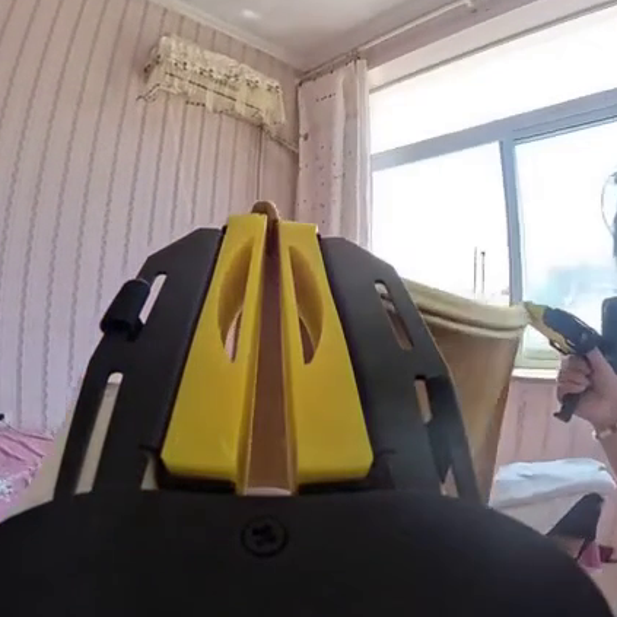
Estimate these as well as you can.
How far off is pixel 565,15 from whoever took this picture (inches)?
72.0

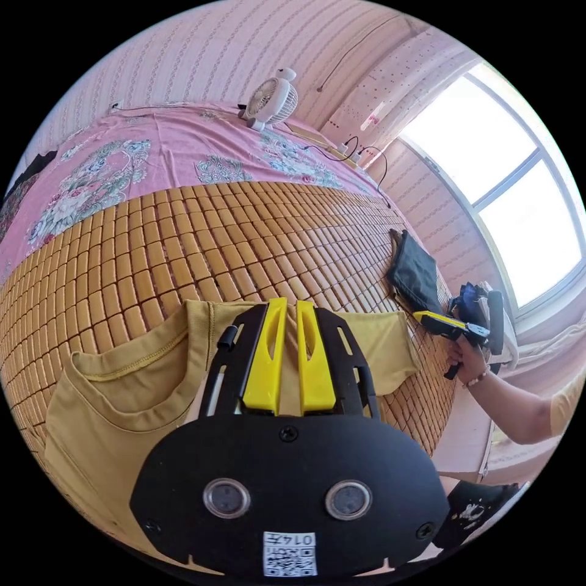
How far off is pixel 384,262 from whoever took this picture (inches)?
15.7

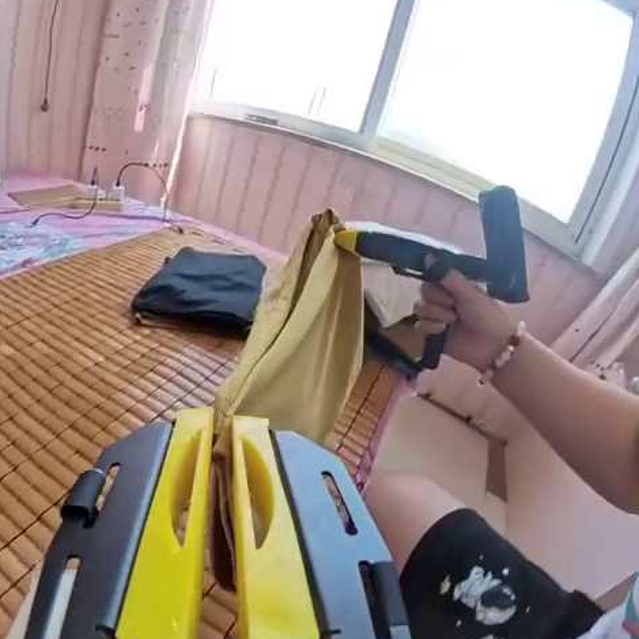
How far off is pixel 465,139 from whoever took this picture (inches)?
59.2

